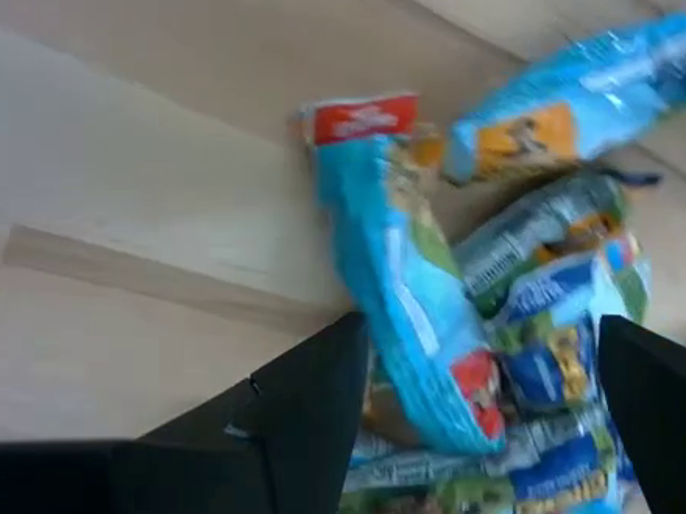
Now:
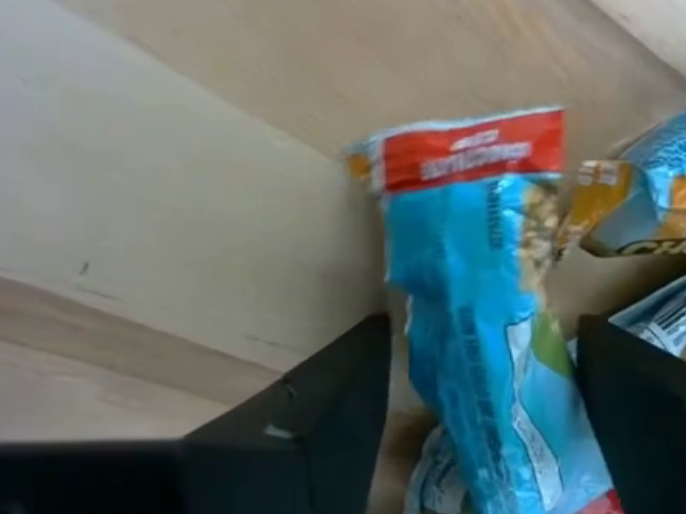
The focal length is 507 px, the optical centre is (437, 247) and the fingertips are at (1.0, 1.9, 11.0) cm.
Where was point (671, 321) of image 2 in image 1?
[518, 228]
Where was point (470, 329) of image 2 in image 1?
[358, 236]
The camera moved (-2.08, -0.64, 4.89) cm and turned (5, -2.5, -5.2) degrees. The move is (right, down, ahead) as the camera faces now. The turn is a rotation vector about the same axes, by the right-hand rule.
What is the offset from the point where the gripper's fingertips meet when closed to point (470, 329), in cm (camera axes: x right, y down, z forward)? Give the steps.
Same point in image 1: (358, 236)
Lens distortion: small
Corrected for the turn = (358, 236) rotated by (-5, 2.5, 5.2) degrees = (380, 274)
Shift in x = 380 - 470 = -90 px
Pixels from centre = 380 - 437 = -57 px
Depth = (focal length × move right - pixels from centre × move ahead) / shift = (507 × (-2.08) - (-57) × 4.89) / (-90) = (-1054.56 - (-278.73)) / (-90) = -775.83 / (-90) = 8.6 cm
Right of the camera = (x - centre x) × depth / focal length = (470 - 437) × 8.6 / 507 = 0.6 cm
Down from the camera = (y - centre y) × depth / focal length = (329 - 247) × 8.6 / 507 = 1.4 cm
From the fingertips = (right, down, depth) - fingertips = (0.6, 1.4, 8.6) - (1.0, 1.9, 11.0) = (-0.4, -0.5, -2.4) cm
Would the fingertips close on that exact spot? maybe
